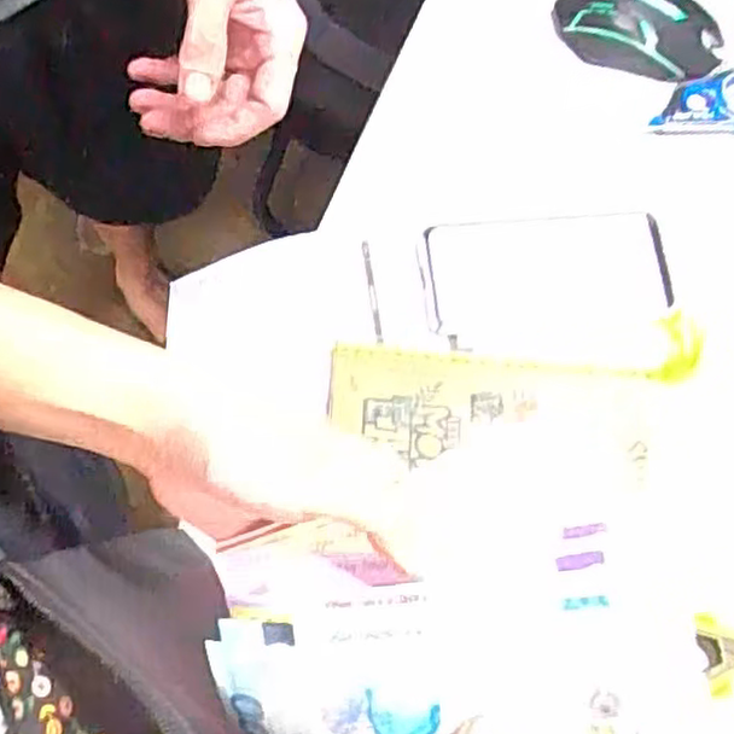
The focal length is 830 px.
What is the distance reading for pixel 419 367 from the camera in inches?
20.34

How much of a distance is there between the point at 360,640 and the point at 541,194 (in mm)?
362

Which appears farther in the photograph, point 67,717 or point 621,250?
point 621,250

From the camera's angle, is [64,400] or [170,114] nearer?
[64,400]

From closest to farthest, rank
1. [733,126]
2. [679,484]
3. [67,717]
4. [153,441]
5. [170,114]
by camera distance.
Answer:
[153,441], [67,717], [170,114], [679,484], [733,126]

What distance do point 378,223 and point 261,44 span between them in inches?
6.20

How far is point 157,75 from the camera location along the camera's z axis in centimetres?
44.5

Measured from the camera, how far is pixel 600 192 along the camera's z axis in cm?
56.4

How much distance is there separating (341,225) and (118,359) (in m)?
0.279

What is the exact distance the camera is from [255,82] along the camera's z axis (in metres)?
0.416

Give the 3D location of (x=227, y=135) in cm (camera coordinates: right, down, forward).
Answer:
(-7.3, -12.1, 43.2)

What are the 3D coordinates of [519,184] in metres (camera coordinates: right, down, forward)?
(0.101, -0.121, 0.555)

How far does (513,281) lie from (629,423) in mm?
113

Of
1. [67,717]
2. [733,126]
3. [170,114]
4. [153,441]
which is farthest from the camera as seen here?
[733,126]

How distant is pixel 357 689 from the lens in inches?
11.18

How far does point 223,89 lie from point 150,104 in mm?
40

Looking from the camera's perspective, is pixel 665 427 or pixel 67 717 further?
pixel 665 427

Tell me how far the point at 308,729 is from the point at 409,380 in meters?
0.255

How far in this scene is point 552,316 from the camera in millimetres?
533

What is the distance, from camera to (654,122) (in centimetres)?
58.4

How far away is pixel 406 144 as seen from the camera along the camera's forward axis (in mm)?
547

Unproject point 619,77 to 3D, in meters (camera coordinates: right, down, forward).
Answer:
(0.180, -0.207, 0.604)

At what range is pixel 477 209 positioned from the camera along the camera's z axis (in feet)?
1.803
